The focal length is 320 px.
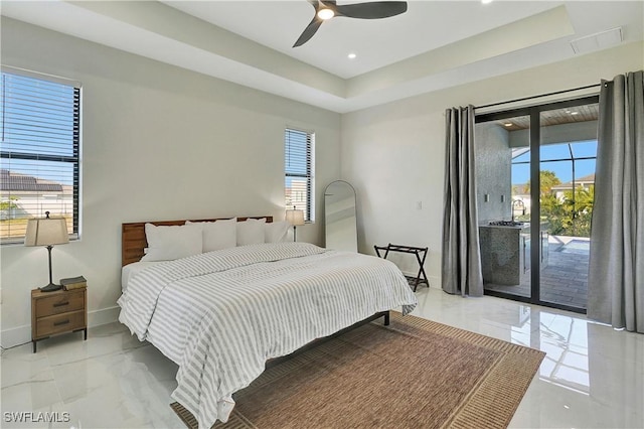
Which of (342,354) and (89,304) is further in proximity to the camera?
(89,304)

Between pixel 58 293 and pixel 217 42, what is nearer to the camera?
pixel 58 293

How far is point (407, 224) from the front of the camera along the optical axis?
4977mm

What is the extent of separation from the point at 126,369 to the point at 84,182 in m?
1.84

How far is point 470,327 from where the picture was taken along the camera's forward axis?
320cm

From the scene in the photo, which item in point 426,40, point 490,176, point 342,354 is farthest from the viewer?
point 490,176

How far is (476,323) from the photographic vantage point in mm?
3309

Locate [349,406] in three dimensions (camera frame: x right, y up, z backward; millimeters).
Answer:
(170, -1178, -1965)

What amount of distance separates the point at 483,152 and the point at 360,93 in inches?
75.6

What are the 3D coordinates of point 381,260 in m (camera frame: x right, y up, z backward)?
(0.59, -0.45, -3.16)

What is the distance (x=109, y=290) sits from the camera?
3293 millimetres

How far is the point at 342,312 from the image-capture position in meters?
2.53

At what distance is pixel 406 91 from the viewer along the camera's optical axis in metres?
4.55

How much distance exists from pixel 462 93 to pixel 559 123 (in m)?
1.21

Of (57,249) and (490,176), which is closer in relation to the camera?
(57,249)

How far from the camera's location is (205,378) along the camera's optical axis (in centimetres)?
171

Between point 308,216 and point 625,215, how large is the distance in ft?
12.9

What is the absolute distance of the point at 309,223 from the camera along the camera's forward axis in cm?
537

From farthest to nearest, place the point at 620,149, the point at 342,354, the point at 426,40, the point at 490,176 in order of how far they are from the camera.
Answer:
the point at 490,176
the point at 426,40
the point at 620,149
the point at 342,354

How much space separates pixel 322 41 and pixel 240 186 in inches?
82.0

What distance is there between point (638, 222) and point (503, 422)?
2.57 m

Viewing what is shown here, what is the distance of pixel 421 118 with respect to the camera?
4.73 m

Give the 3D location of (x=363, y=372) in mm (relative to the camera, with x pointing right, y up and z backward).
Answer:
(307, -1160, -2354)
